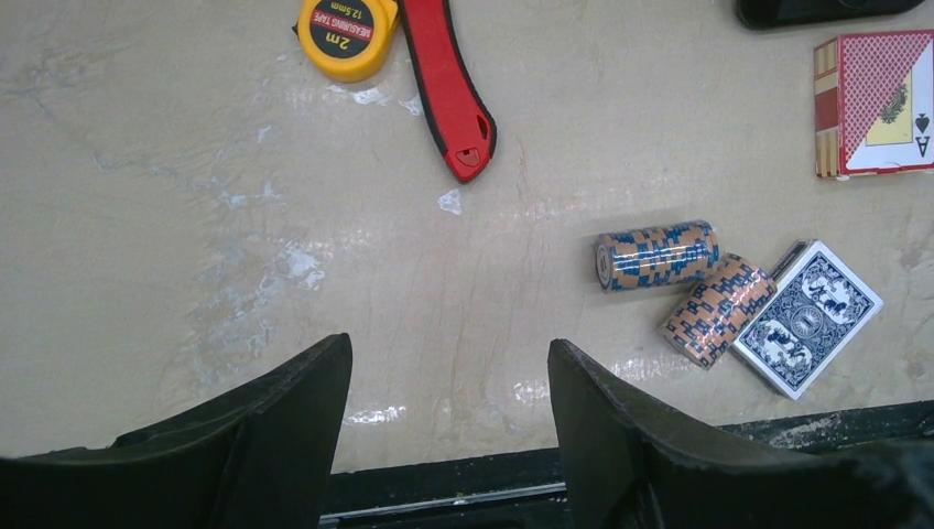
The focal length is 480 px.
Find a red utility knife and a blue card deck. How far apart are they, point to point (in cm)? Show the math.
Red utility knife: at (462, 126), depth ≈ 30.0 cm
Blue card deck: at (825, 303), depth ≈ 31.6 cm
Difference across the image ≈ 26.9 cm
Depth difference = 31.6 - 30.0 = 1.6 cm
Distance = sqrt(difference across the image^2 + depth difference^2) = sqrt(26.9^2 + 1.6^2) = 26.9 cm
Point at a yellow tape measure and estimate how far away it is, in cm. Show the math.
Pixel: (345, 28)
Edge pixels: (300, 41), (390, 41)
Span in pixels = 390 - 300 = 90 px
Physical span ≈ 5.6 cm
Depth = focal length * physical span / span in pixels = 480 * 5.6 / 90 = 29.9 cm
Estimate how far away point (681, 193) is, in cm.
32.8
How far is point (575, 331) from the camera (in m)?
0.331
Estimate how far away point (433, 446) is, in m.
0.333
